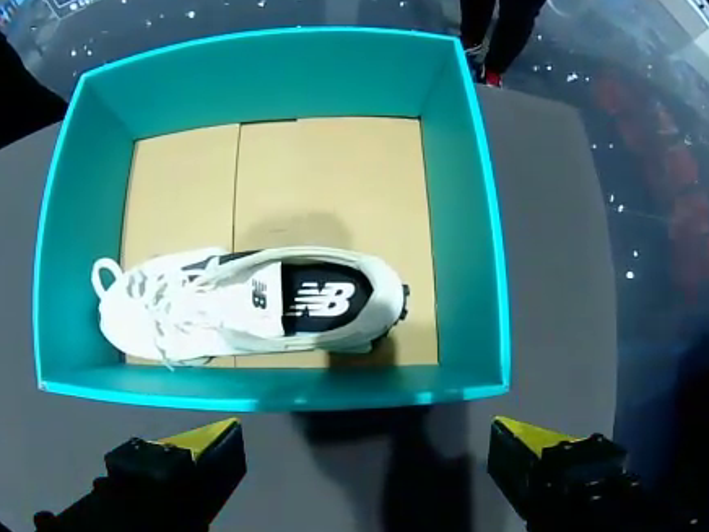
[request] If the image is revealed gradually from the bottom up, which of the teal shoebox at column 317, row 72 or the shoe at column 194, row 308 appears first?
[reply] the shoe
[request] In a 1x2 grid whose cells are indexed by increasing x, which cell contains the shoe, column 1 or column 0?
[reply] column 0
[request] To help someone find the shoe, should I tell them to look left of the teal shoebox in the image?
[reply] yes
[request] If the photo were a map with north at the top, would the tongue be north of the teal shoebox?
[reply] no
[request] When packing a bag, which of the tongue or the shoe is the less bulky item to fit in?
[reply] the tongue
